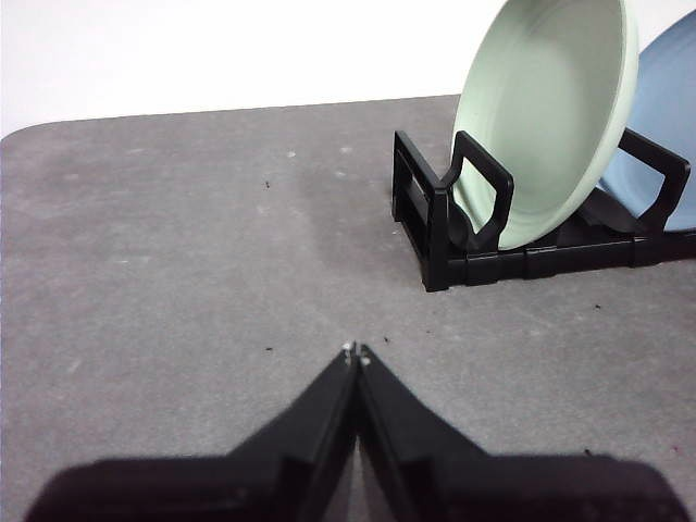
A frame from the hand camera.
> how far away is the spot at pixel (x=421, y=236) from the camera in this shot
0.373 meters
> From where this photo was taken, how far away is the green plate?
0.353 meters
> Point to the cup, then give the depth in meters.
cup not visible
